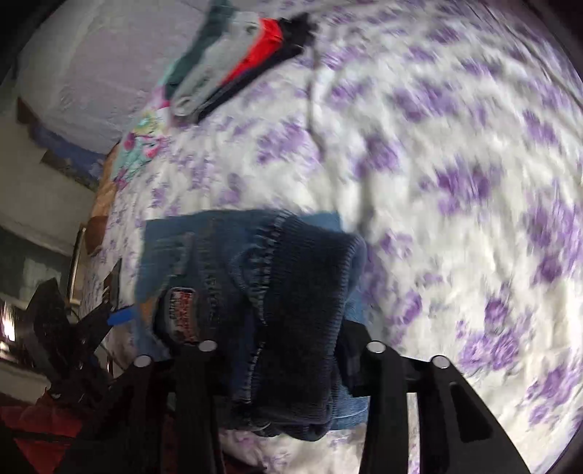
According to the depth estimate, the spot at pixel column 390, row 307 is 12.2 centimetres from the camera.
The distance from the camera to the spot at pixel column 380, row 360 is 6.7 centimetres.
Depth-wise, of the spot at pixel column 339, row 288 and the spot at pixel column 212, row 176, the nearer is the spot at pixel column 339, row 288.
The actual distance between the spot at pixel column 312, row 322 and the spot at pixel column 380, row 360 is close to 3.0 centimetres.
